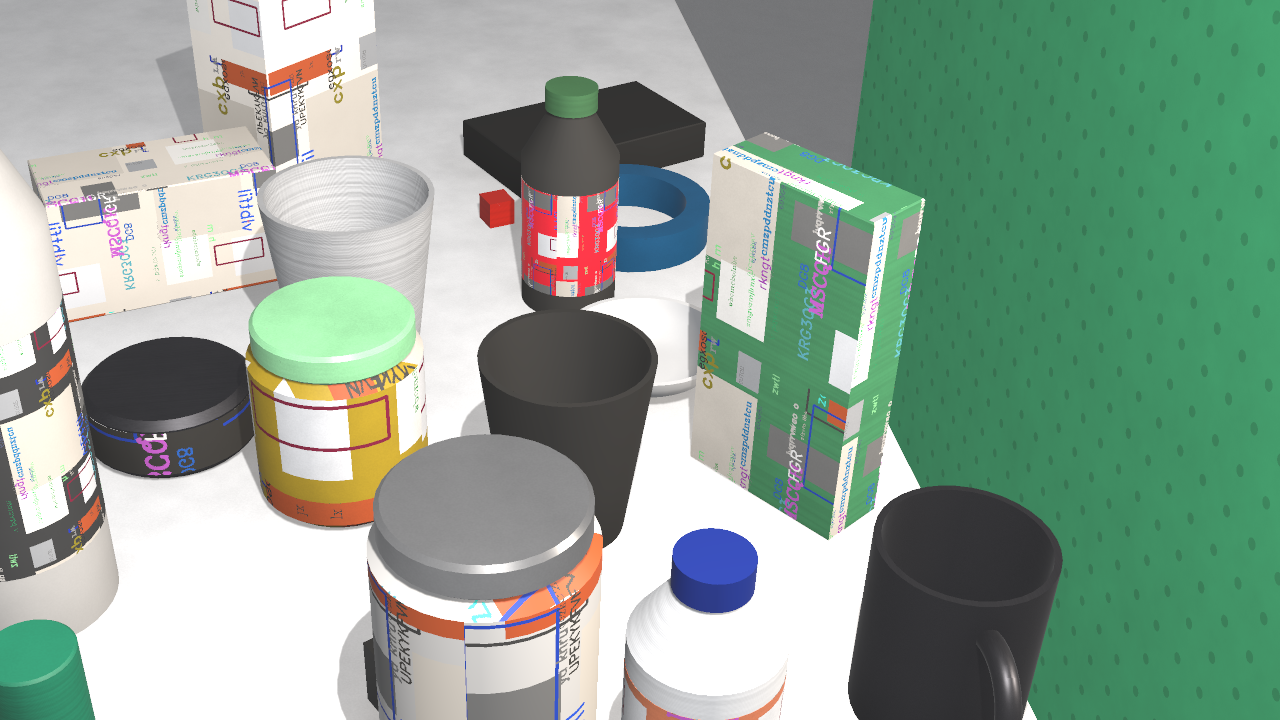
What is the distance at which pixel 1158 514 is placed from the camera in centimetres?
115.1

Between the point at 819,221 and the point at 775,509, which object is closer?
the point at 819,221

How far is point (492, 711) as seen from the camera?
498 millimetres

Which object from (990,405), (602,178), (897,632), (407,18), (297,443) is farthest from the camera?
(990,405)

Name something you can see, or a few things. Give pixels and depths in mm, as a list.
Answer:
- cube (496, 208): 958 mm
- box (801, 328): 668 mm

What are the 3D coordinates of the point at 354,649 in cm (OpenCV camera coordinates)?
(-12.4, 12.6, 63.4)

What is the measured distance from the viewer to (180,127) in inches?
42.31

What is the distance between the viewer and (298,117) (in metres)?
0.910

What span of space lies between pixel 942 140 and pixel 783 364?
0.958m

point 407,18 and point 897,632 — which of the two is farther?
point 407,18

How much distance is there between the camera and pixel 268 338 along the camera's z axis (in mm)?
659

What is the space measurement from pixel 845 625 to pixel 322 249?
1.029 feet

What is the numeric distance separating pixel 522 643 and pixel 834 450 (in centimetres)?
24.3

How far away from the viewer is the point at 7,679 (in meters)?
0.494

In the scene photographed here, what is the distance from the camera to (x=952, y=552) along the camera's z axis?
2.046 feet

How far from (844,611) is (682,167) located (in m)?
0.466

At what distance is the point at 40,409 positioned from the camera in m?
0.576

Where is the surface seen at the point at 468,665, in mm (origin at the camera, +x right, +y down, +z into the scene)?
(-57, 102, 486)
